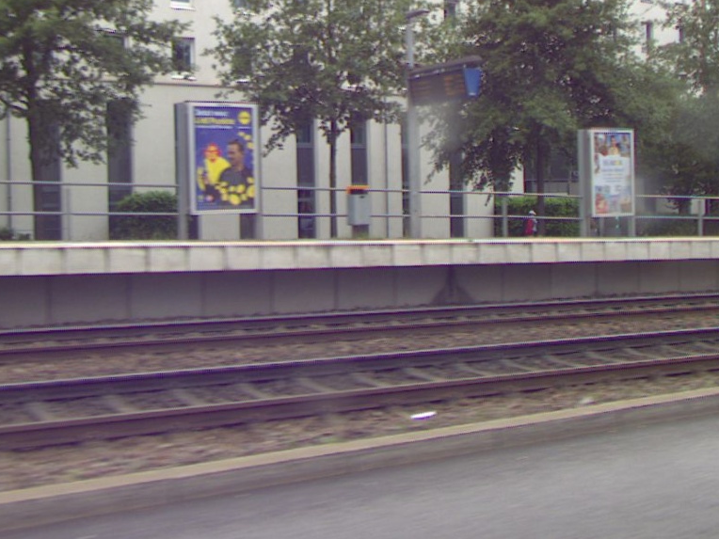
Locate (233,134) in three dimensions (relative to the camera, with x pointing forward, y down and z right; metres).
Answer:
(16.00, -2.27, -2.21)

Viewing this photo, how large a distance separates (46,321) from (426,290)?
22.2 feet

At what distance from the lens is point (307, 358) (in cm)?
932

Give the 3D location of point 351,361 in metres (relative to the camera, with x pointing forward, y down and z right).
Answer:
(9.54, 0.89, -0.11)

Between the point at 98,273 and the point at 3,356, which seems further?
the point at 98,273

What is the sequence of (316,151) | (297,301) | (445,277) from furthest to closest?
(316,151), (445,277), (297,301)

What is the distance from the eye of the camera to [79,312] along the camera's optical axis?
508 inches

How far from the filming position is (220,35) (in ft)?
121

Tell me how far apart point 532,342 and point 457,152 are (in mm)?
28740

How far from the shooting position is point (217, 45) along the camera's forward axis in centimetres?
2994

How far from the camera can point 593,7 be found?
33.5m

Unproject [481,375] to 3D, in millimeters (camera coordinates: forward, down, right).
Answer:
(8647, 909, 1072)

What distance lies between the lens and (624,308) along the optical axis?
14.9m

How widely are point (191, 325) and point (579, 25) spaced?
2553 cm

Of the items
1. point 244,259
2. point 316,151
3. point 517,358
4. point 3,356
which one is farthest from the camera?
point 316,151

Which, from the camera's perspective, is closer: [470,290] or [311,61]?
[470,290]

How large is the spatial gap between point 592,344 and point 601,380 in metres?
2.48

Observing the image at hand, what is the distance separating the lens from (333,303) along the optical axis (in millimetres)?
15169

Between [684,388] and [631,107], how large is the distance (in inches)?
1068

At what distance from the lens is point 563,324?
42.6 ft

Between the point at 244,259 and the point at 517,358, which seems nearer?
the point at 517,358

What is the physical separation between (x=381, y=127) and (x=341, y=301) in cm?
2724

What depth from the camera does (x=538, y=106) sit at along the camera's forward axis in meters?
31.4
